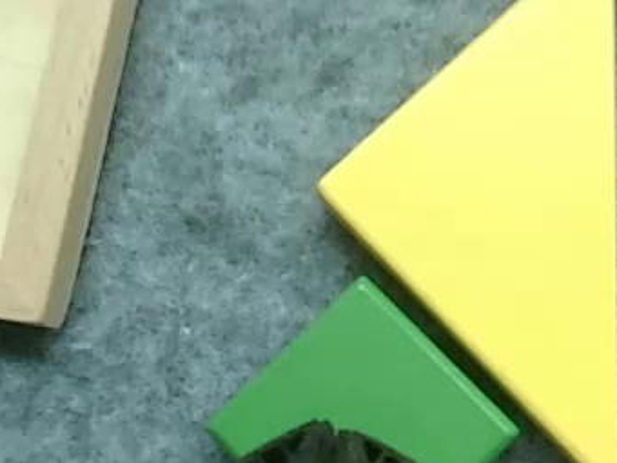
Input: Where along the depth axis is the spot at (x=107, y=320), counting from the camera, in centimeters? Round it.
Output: 14
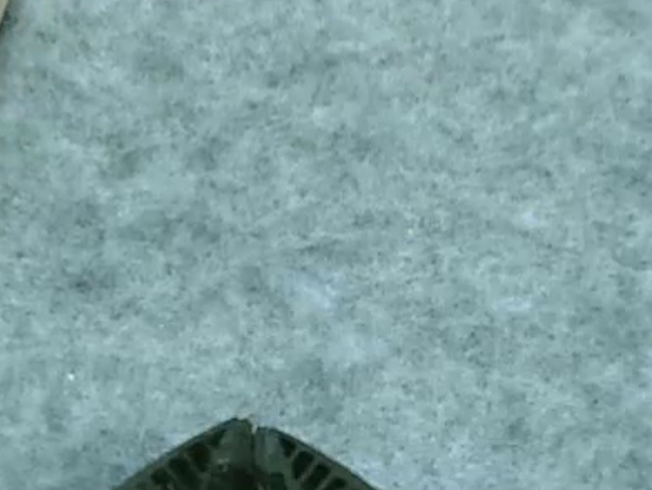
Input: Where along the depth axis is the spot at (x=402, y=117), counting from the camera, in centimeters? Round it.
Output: 16
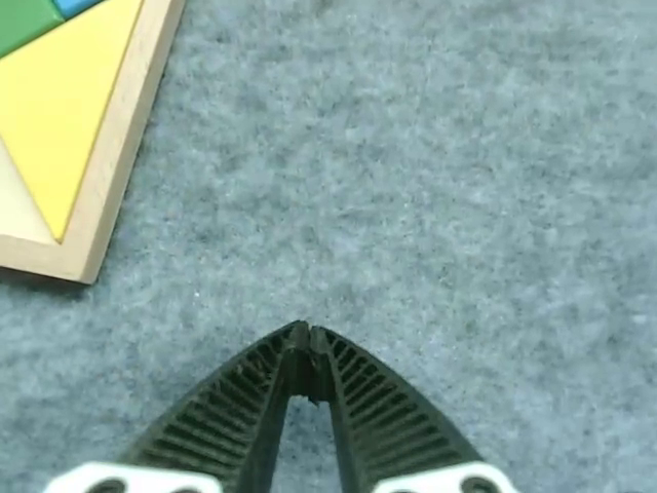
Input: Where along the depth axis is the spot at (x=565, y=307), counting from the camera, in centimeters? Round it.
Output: 14
